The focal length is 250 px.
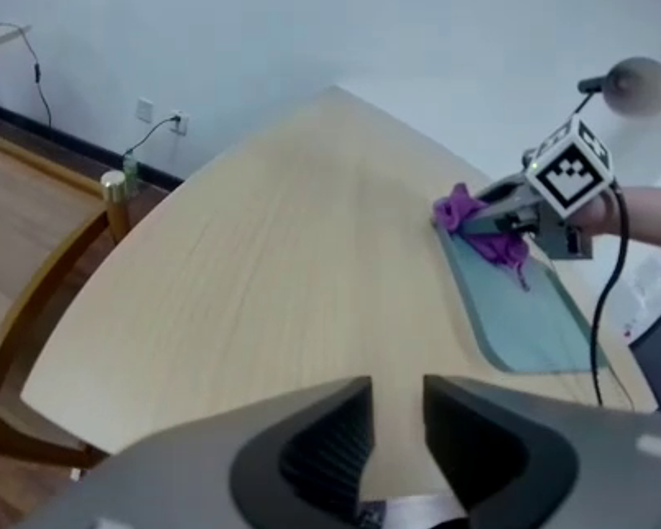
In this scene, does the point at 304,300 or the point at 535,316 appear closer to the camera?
the point at 304,300

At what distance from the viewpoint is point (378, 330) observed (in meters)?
0.178

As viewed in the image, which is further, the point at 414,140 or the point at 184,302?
the point at 414,140

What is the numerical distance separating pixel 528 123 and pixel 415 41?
1.743 ft

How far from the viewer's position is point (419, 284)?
0.229 m

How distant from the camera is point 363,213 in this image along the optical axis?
0.275 metres

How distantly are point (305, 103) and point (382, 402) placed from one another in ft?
1.866

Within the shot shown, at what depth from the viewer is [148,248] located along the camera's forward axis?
0.493 feet

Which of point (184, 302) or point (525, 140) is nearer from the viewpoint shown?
point (184, 302)

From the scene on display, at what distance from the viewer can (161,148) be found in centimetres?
98.1

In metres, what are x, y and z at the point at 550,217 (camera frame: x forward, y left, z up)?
(0.202, -0.238, 0.052)

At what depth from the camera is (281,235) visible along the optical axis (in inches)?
8.07

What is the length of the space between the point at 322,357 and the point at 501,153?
1055 mm

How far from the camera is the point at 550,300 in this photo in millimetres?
321

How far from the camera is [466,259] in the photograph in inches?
11.46

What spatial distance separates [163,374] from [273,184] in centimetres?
19.4

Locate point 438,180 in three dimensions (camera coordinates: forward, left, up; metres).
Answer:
(0.484, -0.232, 0.184)

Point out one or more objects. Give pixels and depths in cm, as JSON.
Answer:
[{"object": "cloth", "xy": [460, 208], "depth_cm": 28.1}]
